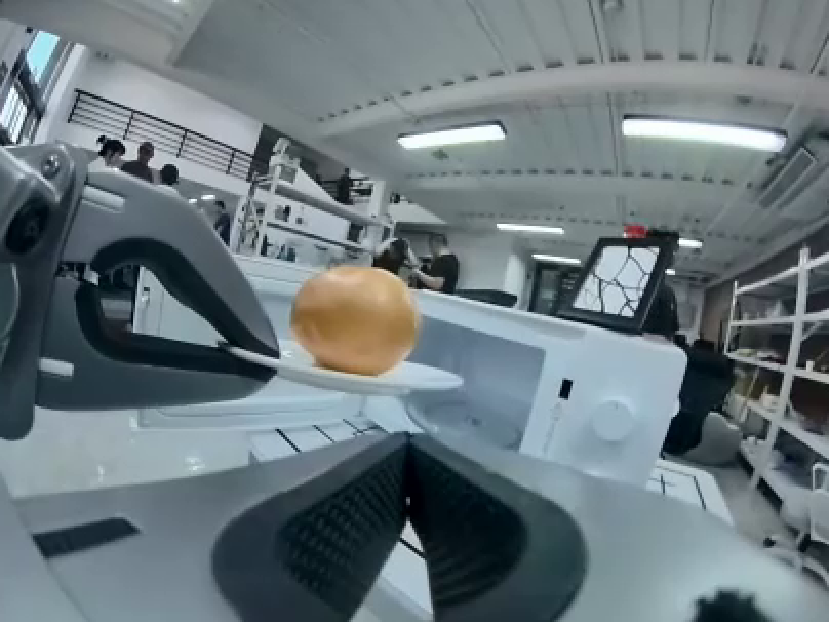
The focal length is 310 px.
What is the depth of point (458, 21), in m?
1.724
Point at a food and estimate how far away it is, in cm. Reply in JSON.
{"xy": [353, 317], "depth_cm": 14.8}
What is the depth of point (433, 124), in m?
3.047
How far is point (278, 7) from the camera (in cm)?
171.6
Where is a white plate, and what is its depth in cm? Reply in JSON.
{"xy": [294, 364], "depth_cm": 14.3}
